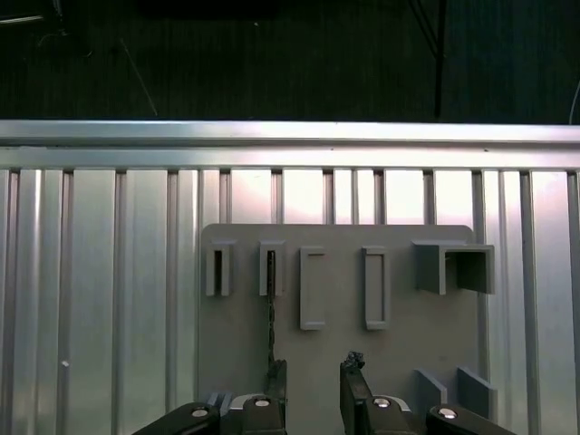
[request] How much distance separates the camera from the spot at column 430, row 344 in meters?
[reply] 0.268
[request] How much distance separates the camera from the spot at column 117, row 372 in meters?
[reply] 0.264
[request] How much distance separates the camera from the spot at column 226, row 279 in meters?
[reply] 0.245
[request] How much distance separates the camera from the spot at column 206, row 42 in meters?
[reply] 1.117
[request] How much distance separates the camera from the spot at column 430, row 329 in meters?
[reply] 0.269
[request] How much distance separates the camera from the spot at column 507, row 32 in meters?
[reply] 1.170
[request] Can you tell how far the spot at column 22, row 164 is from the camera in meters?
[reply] 0.267
